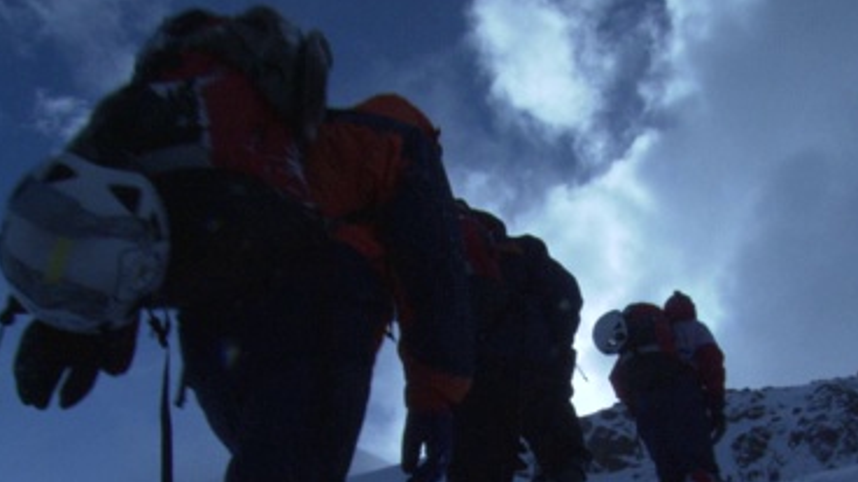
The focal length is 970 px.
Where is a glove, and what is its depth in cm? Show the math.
Pixel: (68, 362)
Edge pixels: (15, 378), (134, 343)
Span in pixels = √((134 − 15)² + (378 − 343)²) = 124 px
Real span ≈ 20.7 cm
Distance = focal length × real span ÷ span in pixels = 970 × 20.7 ÷ 124 = 161.9 cm
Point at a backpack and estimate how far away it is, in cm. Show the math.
Pixel: (250, 57)
Edge pixels: (157, 31), (325, 82)
Span in pixels = √((325 − 157)² + (82 − 31)²) = 176 px
Real span ≈ 30.2 cm
Distance = focal length × real span ÷ span in pixels = 970 × 30.2 ÷ 176 = 166.4 cm
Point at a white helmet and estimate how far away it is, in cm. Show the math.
Pixel: (82, 243)
Edge pixels: (38, 168), (131, 322)
Span in pixels = √((131 − 38)² + (322 − 168)²) = 180 px
Real span ≈ 27.3 cm
Distance = focal length × real span ÷ span in pixels = 970 × 27.3 ÷ 180 = 147.1 cm
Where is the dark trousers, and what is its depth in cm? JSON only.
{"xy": [500, 462], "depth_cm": 249.3}
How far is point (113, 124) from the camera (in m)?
1.59
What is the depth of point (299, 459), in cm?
154.1
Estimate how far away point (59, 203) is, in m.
1.45
